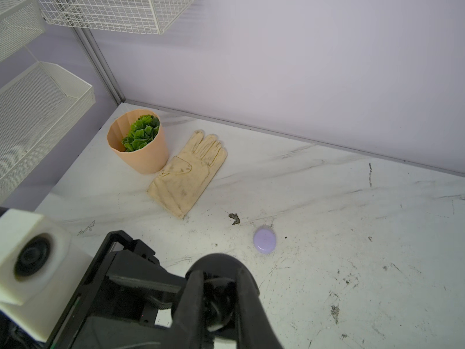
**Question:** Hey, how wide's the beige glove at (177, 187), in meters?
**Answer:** Maybe 0.129 meters.

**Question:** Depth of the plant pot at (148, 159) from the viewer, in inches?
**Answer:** Estimated at 19.5 inches.

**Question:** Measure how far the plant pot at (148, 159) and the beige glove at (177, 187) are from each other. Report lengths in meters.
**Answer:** Roughly 0.102 meters in a straight line.

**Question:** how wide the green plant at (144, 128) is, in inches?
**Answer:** roughly 4.1 inches

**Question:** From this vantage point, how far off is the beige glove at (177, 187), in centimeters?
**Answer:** 53.0 centimeters.

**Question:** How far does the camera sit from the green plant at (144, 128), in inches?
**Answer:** 19.0 inches or so.

